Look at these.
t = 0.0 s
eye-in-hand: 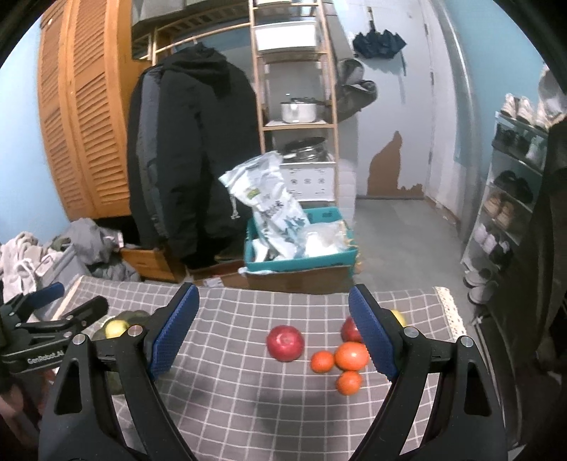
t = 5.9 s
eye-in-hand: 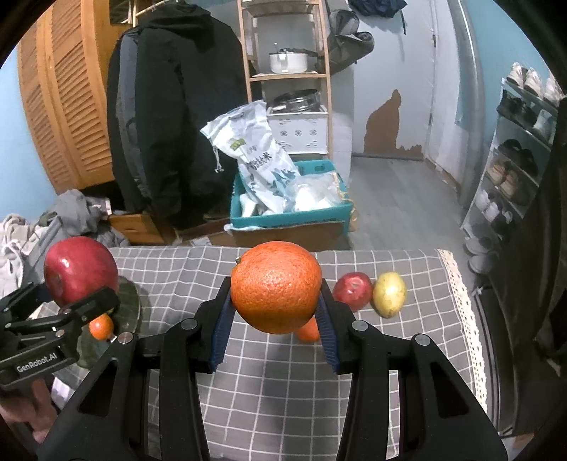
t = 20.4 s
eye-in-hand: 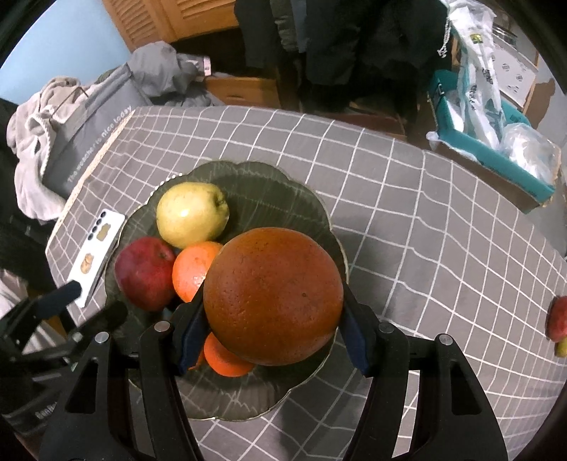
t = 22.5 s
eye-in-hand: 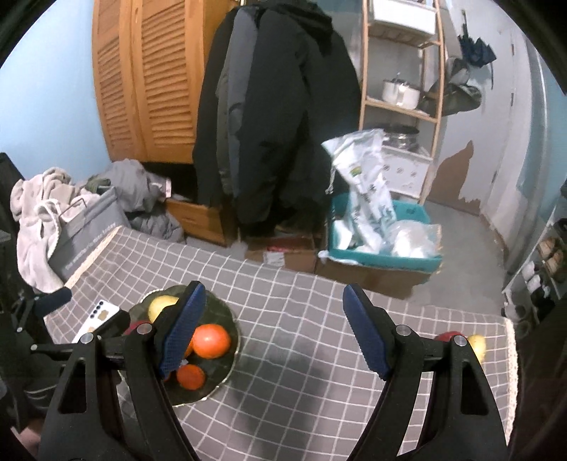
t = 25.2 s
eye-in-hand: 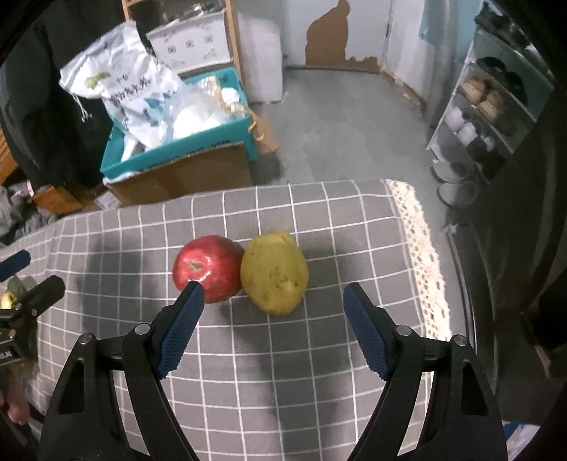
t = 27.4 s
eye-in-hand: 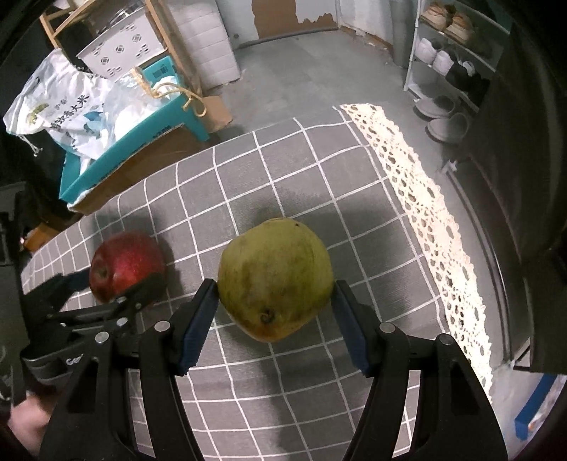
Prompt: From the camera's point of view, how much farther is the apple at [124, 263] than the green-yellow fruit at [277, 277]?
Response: Depth-wise, the apple at [124, 263] exceeds the green-yellow fruit at [277, 277] by 0.036 metres.

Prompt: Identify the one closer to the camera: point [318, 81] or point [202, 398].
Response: Of point [318, 81] and point [202, 398], the lower depth value goes to point [202, 398].

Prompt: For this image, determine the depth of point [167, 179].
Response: Point [167, 179] has a depth from the camera of 0.188 metres.

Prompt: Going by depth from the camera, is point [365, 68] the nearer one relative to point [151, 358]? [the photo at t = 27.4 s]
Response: No.

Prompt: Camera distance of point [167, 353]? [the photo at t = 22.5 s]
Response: The z-distance from the camera to point [167, 353] is 0.064 metres.

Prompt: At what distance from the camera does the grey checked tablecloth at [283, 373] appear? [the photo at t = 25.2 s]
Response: Along the camera's viewing axis, the grey checked tablecloth at [283, 373] is 0.190 metres out.

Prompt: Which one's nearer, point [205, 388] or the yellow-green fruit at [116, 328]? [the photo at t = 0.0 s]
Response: In the comparison between point [205, 388] and the yellow-green fruit at [116, 328], the closer to the camera is point [205, 388].

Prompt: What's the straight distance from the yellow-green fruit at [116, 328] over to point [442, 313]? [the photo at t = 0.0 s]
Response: A string stretched from the yellow-green fruit at [116, 328] to point [442, 313] would measure 0.752 metres.

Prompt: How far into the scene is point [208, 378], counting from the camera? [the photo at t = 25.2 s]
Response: Looking through the camera, point [208, 378] is about 0.190 metres away.

